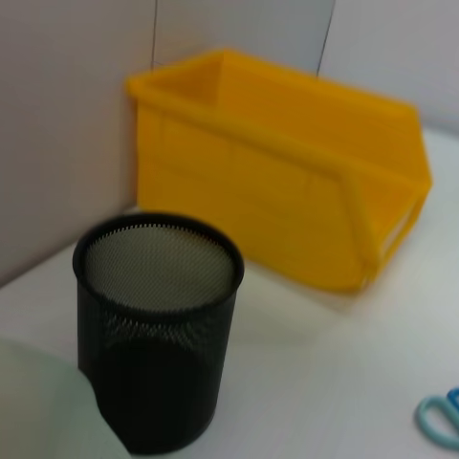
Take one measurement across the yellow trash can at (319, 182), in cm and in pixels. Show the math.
Physical size ≈ 24.0 cm
Endpoints: (137, 127), (419, 213)
Size in pixels = √((419 - 137)² + (213 - 127)²) = 295 px
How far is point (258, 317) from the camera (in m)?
0.410
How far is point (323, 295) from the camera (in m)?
0.441
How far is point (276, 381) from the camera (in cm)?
36.4
